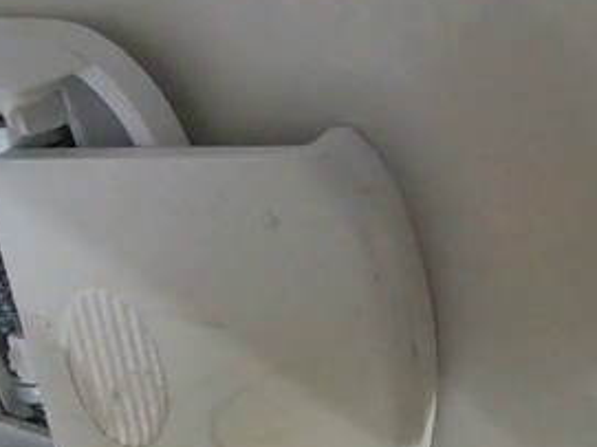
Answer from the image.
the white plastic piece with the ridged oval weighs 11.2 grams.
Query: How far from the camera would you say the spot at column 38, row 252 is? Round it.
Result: Somewhere near 9cm.
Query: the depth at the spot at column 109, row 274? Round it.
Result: Around 9cm.
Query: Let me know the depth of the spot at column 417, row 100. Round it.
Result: Depth: 8cm.
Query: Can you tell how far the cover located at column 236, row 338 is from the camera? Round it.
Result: The depth is 9cm.
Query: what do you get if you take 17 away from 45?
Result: 45 minus 17 is 28.
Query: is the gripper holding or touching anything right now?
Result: no gripper can be seen in the photo, so there's no sign of it holding or touching anything.
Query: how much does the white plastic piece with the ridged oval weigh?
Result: it weighs 11.2 grams.
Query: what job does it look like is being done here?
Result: it looks like a cover on some device is being taken off or put back on, though it's hard to be sure.
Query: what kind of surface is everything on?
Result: a plain, greyish-beige surface
